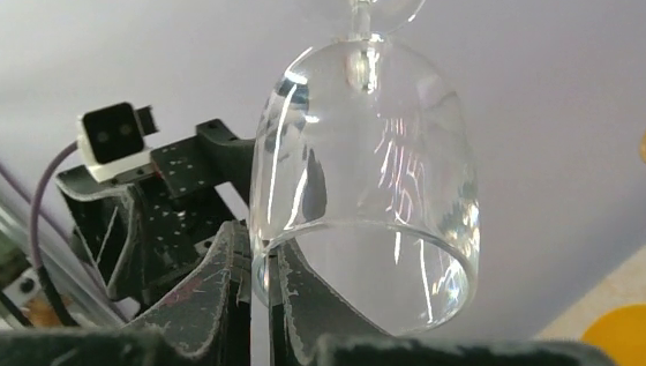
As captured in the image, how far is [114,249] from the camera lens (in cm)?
28.2

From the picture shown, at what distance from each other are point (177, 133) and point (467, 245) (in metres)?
0.670

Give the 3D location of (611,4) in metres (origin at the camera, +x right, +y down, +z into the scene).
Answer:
(0.399, -0.249, 0.721)

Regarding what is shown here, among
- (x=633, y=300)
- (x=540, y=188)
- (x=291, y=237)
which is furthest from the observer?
(x=540, y=188)

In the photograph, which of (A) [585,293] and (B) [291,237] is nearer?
(B) [291,237]

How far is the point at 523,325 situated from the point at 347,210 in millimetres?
782

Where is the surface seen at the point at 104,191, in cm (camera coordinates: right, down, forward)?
(-12.4, 0.5, 27.1)

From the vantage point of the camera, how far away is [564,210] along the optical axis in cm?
78.1

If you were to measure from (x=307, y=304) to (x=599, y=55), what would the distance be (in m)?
0.784

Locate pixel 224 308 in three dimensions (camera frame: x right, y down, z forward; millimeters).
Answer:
(-17, 21, 83)

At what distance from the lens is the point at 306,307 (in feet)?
0.280

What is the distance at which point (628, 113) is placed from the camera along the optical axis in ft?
2.470

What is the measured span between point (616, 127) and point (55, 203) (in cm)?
86.0

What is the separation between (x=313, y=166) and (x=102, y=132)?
0.927 feet

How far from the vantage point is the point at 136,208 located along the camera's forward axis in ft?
0.796

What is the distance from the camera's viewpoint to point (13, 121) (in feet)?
2.444

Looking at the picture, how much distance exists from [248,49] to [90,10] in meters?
0.248

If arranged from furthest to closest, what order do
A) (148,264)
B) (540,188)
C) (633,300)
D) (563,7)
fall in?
1. (540,188)
2. (563,7)
3. (633,300)
4. (148,264)

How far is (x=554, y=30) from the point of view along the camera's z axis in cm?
72.8

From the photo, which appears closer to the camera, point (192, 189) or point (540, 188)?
point (192, 189)

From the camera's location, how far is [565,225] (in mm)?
785

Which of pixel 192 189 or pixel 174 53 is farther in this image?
pixel 174 53

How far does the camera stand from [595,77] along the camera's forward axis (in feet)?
2.435
